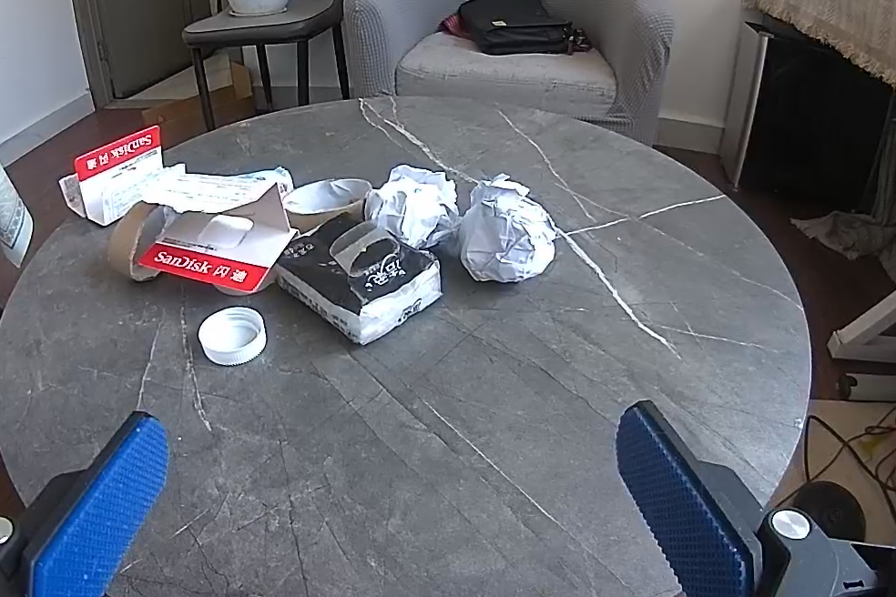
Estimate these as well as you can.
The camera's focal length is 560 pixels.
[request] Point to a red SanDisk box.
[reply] [210, 246]
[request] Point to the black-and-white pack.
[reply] [365, 282]
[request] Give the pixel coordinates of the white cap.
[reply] [230, 338]
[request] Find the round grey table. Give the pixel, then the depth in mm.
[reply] [392, 455], 201 mm
